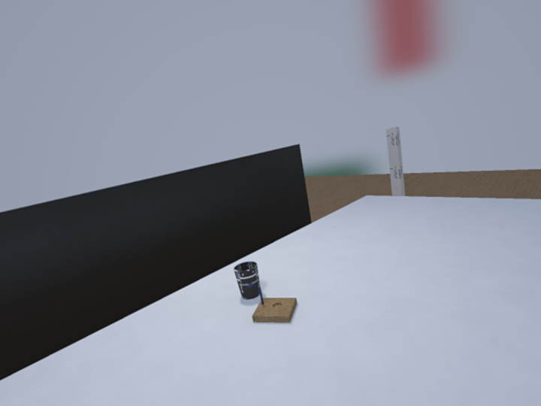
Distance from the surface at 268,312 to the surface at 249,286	87mm
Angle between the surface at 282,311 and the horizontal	1 deg
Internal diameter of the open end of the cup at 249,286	44mm
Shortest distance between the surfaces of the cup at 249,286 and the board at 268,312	30mm
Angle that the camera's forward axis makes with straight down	78 deg
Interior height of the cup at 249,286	56mm
